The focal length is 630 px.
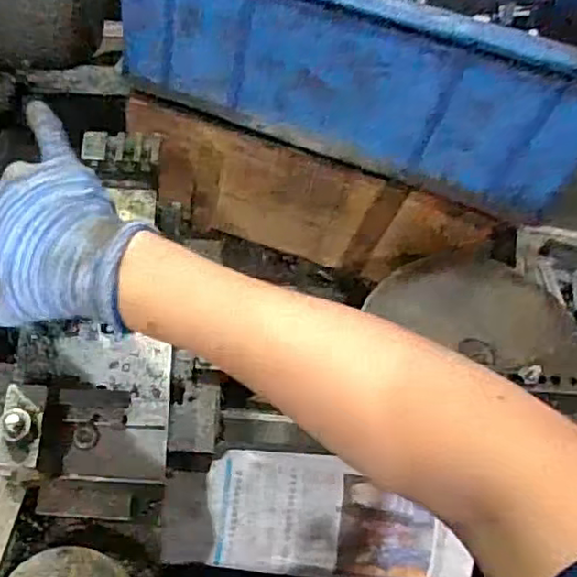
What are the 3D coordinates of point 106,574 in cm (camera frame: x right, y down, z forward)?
(-12.0, 19.1, 38.7)

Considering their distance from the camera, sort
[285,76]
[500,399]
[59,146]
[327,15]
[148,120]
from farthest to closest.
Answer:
[148,120]
[285,76]
[327,15]
[59,146]
[500,399]

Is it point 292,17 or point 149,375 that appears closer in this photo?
point 149,375

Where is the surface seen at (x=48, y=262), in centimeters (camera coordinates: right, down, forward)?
(-12.9, -1.4, 32.6)

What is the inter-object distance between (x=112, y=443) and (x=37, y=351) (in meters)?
0.088

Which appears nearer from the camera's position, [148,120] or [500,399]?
[500,399]

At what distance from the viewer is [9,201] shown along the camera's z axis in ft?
1.091

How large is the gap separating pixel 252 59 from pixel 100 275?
0.952 ft

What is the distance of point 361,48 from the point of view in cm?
50.3

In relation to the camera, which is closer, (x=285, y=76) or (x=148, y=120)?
(x=285, y=76)

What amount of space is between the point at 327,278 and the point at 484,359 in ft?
0.743

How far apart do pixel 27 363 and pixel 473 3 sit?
576mm

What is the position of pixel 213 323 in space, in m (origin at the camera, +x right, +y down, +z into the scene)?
(-0.039, 0.018, 0.314)

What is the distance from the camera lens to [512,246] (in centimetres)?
75.7

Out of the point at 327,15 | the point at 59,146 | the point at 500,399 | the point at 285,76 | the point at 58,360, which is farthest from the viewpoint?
the point at 285,76

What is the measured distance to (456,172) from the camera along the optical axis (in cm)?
56.6

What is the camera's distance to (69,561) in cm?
38.6

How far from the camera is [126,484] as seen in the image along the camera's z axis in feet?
1.385

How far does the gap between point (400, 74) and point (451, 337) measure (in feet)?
0.680

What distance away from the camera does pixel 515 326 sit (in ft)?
1.943

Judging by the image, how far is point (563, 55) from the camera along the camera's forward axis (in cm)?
47.5

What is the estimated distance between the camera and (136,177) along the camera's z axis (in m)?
0.565

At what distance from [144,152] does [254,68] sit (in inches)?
4.42
